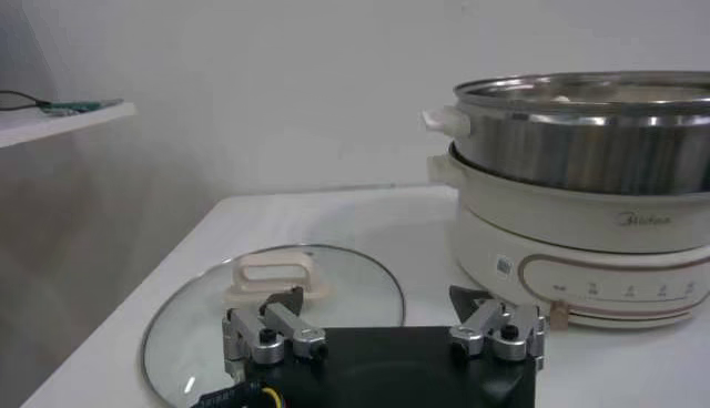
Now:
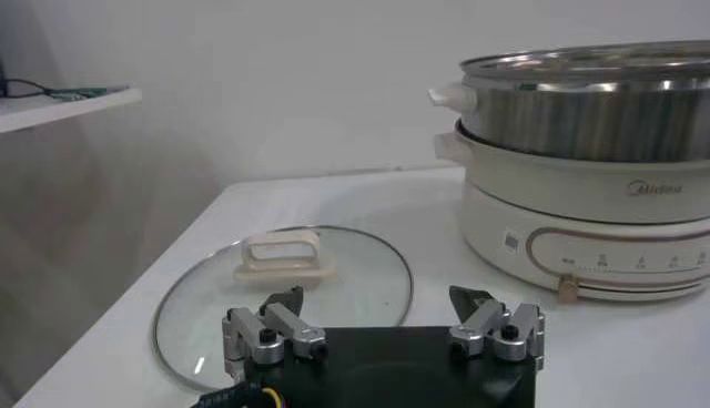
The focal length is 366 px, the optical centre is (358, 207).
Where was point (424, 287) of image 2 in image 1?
[416, 309]
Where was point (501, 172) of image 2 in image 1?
[494, 198]
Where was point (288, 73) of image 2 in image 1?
[284, 90]
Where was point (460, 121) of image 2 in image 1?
[454, 145]
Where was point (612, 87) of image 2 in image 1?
[602, 121]
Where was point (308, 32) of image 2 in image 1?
[305, 50]
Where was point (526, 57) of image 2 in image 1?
[518, 81]
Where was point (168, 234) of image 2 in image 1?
[158, 247]
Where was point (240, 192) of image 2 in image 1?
[233, 207]
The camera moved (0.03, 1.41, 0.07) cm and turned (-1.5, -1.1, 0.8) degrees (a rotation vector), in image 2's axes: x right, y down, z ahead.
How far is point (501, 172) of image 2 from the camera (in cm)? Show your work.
Match in image 1: (494, 198)
Lens distortion: small
Corrected for the turn = (494, 198) rotated by (1.5, 1.1, -0.8) degrees = (502, 186)
Parallax in y = 186 − 172 = 14 px
Pixels from centre = 186 − 207 = -21 px
Depth = (focal length × move down − pixels from centre × move ahead) / parallax = (366 × 1.41 − (-21) × 0.07) / 14 = (516.06 − (-1.47)) / 14 = 517.53 / 14 = 37.0 cm
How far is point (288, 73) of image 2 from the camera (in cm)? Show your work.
Match in image 1: (284, 90)
Lens distortion: small
Corrected for the turn = (284, 90) rotated by (1.5, 1.1, -0.8) degrees = (289, 81)
Parallax in y = 81 − 73 = 8 px, too small to triangulate
Depth by eye ≈ 68.2 cm
